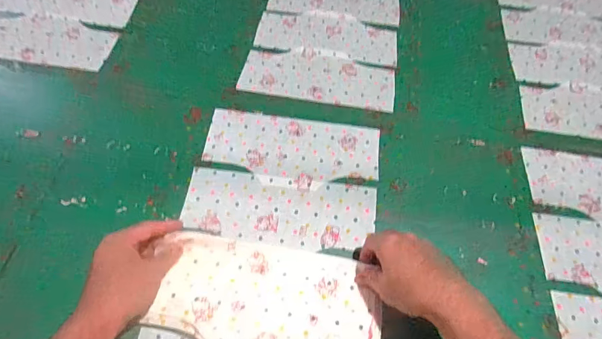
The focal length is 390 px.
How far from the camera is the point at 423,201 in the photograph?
0.598m

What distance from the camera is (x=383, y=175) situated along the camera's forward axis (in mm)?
617

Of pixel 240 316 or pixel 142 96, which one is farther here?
pixel 142 96

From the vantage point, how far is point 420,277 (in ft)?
1.365

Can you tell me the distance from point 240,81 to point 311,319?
0.436 m

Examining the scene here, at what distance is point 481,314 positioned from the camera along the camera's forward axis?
14.96 inches

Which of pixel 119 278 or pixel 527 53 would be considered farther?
pixel 527 53

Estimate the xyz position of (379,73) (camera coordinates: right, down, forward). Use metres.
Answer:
(0.151, -0.183, 0.742)

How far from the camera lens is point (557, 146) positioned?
2.176 feet

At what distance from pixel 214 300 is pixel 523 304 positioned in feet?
1.337

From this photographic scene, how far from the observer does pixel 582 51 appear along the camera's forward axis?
813 millimetres

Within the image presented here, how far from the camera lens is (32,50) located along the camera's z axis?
2.426 ft

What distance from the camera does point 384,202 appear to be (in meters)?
0.591

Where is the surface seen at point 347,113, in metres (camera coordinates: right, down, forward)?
(0.083, -0.100, 0.687)

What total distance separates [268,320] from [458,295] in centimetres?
22.0

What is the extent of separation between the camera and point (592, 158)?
0.653m

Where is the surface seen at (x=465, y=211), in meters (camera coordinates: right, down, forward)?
(0.252, 0.064, 0.592)

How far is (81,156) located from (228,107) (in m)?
0.246

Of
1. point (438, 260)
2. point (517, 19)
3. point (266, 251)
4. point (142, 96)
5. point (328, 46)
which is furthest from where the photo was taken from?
point (517, 19)

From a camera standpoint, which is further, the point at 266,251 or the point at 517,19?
the point at 517,19

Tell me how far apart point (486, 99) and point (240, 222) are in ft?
1.670

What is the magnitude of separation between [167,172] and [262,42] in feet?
1.098

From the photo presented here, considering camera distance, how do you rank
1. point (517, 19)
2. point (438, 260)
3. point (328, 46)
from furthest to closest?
point (517, 19) > point (328, 46) > point (438, 260)
